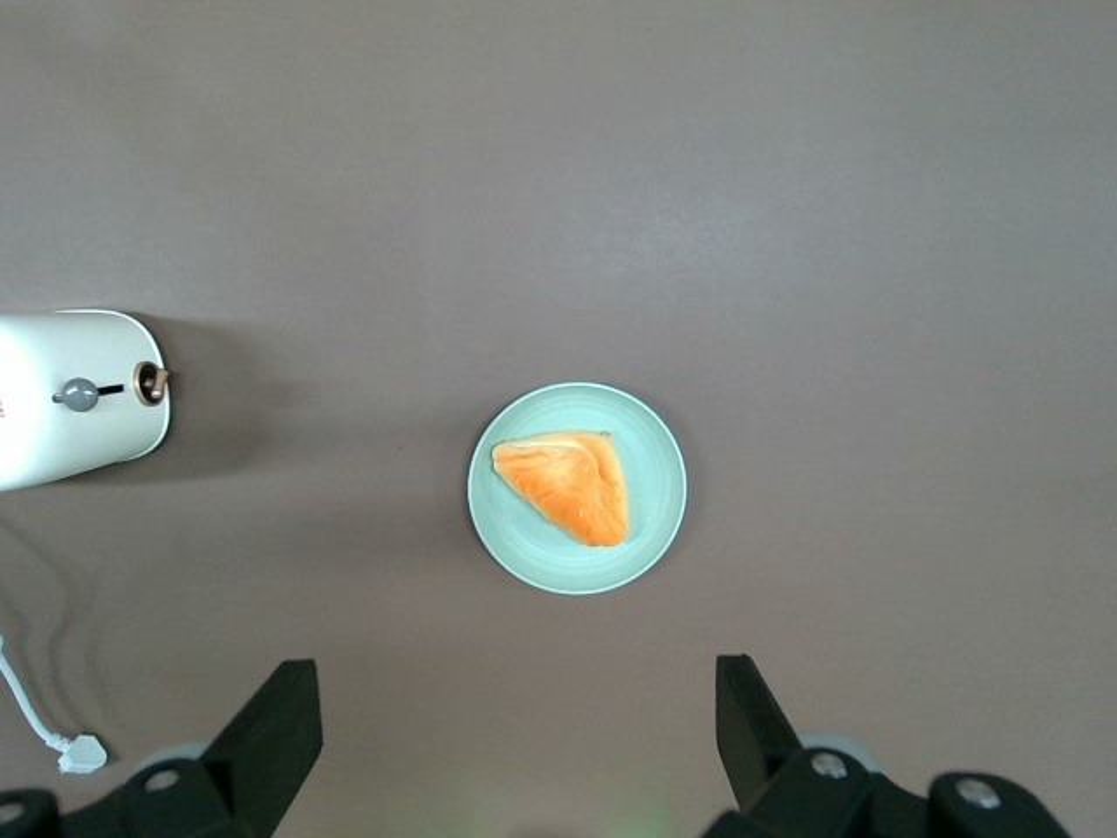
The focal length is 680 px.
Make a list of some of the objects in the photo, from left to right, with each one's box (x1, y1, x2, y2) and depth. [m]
1. white power plug: [0, 634, 108, 773], 0.659 m
2. light green plate: [468, 382, 686, 595], 0.633 m
3. golden bread slice: [492, 431, 628, 546], 0.594 m

